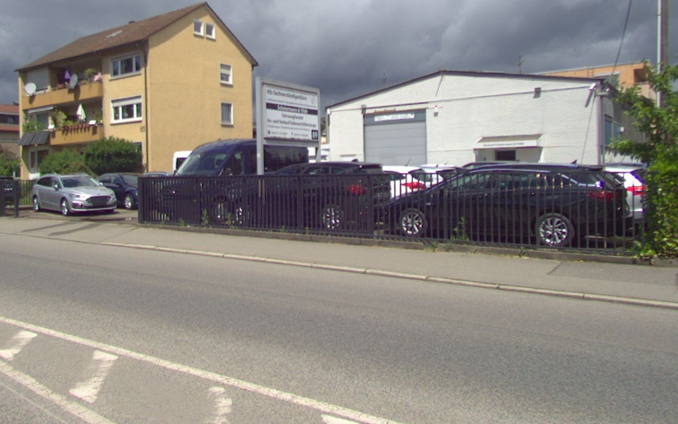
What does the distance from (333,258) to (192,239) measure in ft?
13.9

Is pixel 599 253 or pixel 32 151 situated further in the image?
pixel 32 151

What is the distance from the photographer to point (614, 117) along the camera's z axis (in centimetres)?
3140

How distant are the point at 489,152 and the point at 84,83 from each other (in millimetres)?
25212

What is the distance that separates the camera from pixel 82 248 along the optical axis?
11.9 meters

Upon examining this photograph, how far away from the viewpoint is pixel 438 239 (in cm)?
1130

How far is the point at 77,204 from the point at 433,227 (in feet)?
42.2

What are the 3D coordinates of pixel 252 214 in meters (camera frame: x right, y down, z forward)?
(-2.03, 0.07, 13.14)

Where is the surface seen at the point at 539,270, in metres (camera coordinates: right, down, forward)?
(2.89, 0.82, 8.92)

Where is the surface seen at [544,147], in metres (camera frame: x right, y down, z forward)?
(10.03, -3.16, 29.70)

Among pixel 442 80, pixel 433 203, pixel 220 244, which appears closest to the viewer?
pixel 433 203

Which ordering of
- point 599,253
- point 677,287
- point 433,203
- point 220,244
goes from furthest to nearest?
1. point 220,244
2. point 433,203
3. point 599,253
4. point 677,287

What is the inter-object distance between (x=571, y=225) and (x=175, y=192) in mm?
9292

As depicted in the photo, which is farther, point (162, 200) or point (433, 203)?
point (162, 200)

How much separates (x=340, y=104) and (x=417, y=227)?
2492cm

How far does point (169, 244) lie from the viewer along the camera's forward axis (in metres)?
12.1

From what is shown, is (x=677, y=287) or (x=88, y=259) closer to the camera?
(x=677, y=287)

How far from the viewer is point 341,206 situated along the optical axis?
1190 cm

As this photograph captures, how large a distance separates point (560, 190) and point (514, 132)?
21255 millimetres

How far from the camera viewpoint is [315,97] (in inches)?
609

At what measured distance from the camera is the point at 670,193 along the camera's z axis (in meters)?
9.00

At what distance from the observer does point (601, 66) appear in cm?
5227

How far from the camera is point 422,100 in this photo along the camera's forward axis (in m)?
32.7
